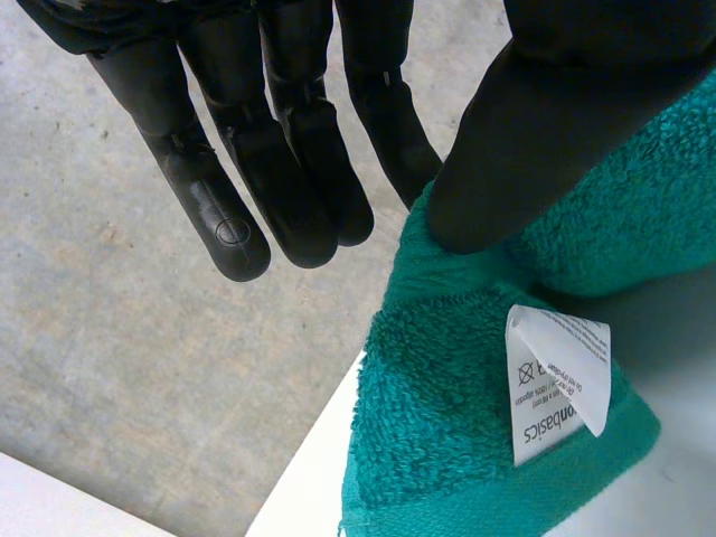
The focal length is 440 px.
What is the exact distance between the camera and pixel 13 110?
58.5cm

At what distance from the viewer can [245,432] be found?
671 mm

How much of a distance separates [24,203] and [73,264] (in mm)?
102

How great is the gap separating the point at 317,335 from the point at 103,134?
42.2cm

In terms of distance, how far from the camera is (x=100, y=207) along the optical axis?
615 millimetres

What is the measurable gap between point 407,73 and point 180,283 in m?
0.491

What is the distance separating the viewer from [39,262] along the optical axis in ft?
1.963

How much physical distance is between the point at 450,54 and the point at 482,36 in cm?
7.2

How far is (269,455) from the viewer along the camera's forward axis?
680mm

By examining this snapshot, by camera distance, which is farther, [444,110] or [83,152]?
[444,110]

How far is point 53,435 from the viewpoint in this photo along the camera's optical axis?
60.9 cm

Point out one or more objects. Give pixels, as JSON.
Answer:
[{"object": "towel", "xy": [448, 426]}, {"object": "white care label", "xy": [554, 386]}]

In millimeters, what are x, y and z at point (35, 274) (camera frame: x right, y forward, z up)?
(-445, 598, -3)

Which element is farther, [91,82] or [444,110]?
[444,110]

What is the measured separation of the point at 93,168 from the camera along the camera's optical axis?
61.1 centimetres

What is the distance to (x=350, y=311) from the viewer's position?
706 millimetres

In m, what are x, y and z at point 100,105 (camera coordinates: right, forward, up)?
(-0.363, 0.610, 0.234)
